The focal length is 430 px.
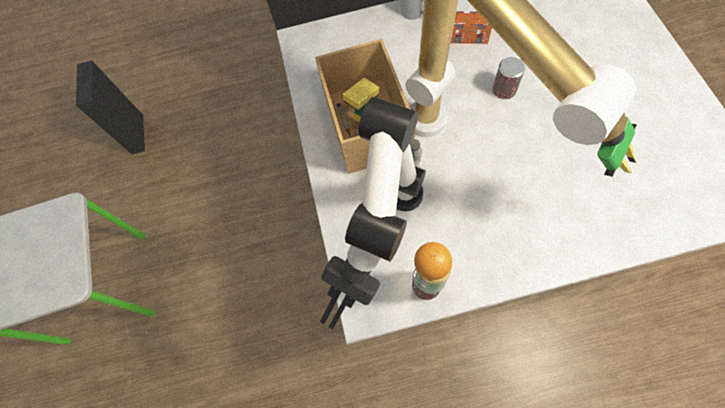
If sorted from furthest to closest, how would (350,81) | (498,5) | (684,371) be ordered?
1. (684,371)
2. (350,81)
3. (498,5)

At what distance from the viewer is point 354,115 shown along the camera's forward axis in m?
1.21

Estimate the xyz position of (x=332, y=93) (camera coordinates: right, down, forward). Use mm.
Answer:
(-94, -352, 1382)

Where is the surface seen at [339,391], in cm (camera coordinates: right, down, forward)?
(-9.2, 74.9, 173.6)

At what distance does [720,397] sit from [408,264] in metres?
1.42

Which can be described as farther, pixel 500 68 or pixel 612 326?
pixel 612 326

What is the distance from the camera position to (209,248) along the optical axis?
202.1 cm

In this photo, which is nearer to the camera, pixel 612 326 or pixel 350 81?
pixel 350 81

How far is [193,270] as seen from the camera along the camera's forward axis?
198.5 centimetres

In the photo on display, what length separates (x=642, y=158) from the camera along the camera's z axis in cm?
121.3

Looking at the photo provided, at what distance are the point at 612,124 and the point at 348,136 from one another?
2.513 feet

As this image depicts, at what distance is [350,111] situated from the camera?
1.35m

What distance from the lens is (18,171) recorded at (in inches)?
89.78

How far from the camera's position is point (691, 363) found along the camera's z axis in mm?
1674

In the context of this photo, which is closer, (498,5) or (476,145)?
(498,5)

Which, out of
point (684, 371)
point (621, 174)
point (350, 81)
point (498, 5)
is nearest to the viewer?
point (498, 5)

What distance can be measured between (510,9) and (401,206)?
575 mm

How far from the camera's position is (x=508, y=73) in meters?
1.23

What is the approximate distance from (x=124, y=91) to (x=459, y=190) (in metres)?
2.10

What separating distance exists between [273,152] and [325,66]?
1.00m

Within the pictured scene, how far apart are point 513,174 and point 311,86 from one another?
68.7cm

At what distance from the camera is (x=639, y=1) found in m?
1.43

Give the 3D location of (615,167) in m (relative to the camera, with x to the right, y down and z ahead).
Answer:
(0.487, -0.071, 0.835)
